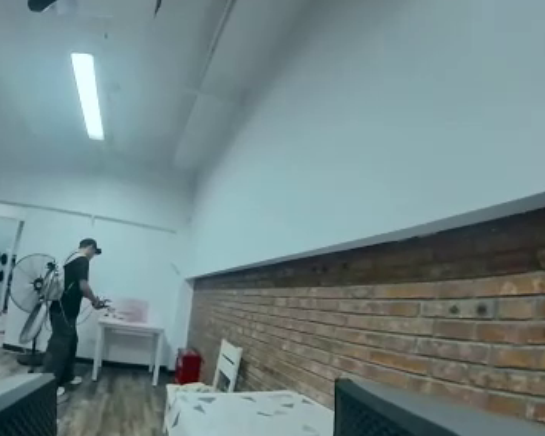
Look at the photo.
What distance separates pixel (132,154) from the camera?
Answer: 2.92 m
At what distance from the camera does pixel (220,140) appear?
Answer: 2.61 m
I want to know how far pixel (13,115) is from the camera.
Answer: 1.71 m
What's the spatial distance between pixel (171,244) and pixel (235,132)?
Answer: 1.76 m
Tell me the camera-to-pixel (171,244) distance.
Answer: 2.97 m
